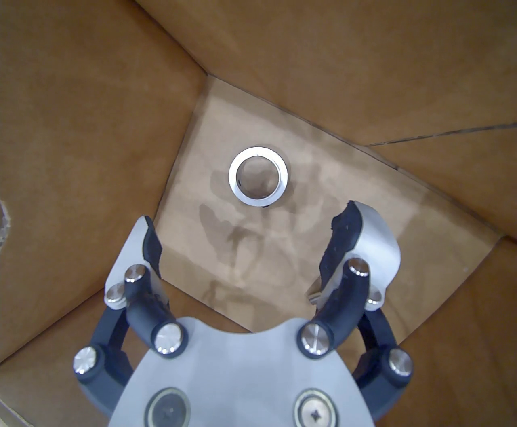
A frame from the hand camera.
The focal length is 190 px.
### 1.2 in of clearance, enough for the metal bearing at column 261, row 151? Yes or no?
no

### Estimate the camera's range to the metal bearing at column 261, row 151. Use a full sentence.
Measured from the camera, the metal bearing at column 261, row 151 is 15.3 cm away.

